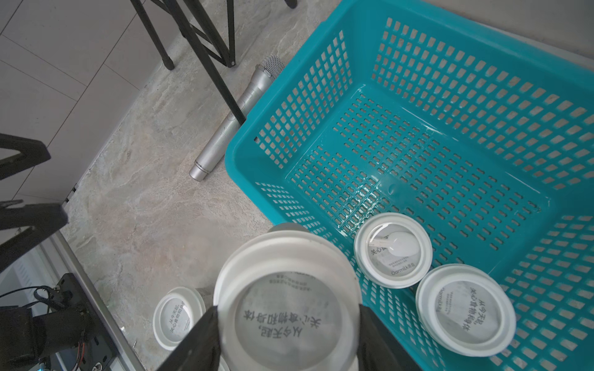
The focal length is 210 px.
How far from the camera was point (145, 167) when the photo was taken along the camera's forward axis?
1.463ft

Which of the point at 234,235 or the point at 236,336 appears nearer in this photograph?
the point at 236,336

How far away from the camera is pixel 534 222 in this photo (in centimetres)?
24.3

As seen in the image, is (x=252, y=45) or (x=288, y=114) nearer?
(x=288, y=114)

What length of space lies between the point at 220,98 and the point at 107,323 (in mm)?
452

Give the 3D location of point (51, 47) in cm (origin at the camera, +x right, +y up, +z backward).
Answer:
(-44.9, 26.2, -39.4)

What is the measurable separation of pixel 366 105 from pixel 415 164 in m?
0.11

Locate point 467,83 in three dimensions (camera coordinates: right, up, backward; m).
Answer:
(0.191, 0.111, -0.222)

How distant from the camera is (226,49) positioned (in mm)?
391

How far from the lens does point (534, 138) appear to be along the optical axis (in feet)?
0.71

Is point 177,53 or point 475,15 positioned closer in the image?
point 475,15

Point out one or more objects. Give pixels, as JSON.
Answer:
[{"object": "held yogurt cup", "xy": [289, 308]}]

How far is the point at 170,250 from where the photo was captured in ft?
1.27

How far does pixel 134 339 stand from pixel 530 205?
620 millimetres

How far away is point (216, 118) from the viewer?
41.8cm

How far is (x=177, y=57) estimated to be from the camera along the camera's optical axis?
0.48 metres

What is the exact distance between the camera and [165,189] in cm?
41.9

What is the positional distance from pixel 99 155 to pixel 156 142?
16.9cm
